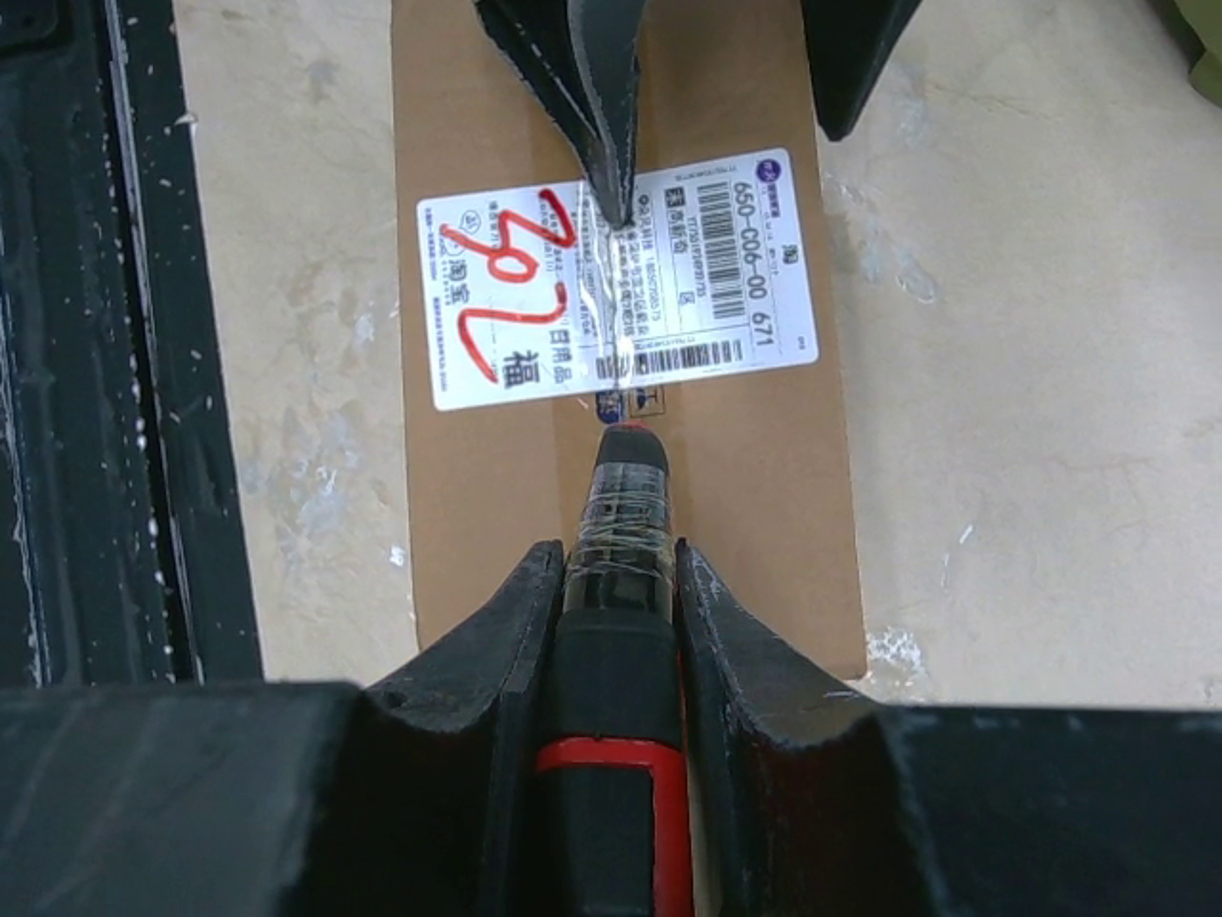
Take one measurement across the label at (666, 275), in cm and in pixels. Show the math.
Physical span ≈ 12.9 cm
Opposite edges: (426, 310), (804, 256)
Span in pixels = √((804 − 426)² + (310 − 256)²) = 382 px
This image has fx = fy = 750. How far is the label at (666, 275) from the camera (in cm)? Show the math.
Depth = focal length × physical span / span in pixels = 750 × 12.9 / 382 = 25.3 cm
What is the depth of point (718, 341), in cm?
24.9
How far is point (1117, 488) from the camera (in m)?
0.33
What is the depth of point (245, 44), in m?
0.37
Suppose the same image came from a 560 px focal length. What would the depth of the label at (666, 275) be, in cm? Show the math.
Depth = focal length × physical span / span in pixels = 560 × 12.9 / 382 = 18.9 cm
